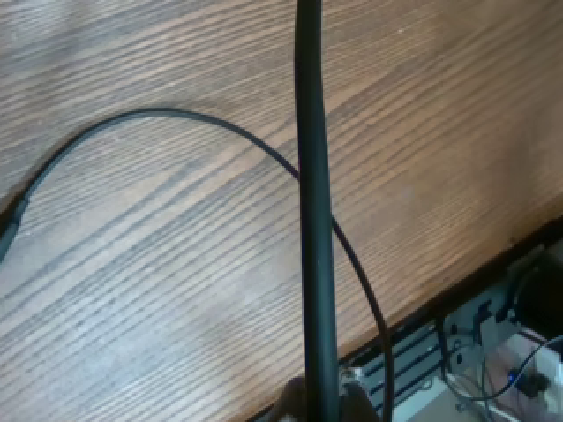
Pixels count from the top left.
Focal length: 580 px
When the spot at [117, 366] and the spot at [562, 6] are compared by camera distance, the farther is the spot at [562, 6].
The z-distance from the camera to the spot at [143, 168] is 34 cm.
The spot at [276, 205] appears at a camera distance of 38 cm.
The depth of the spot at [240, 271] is 39 cm.
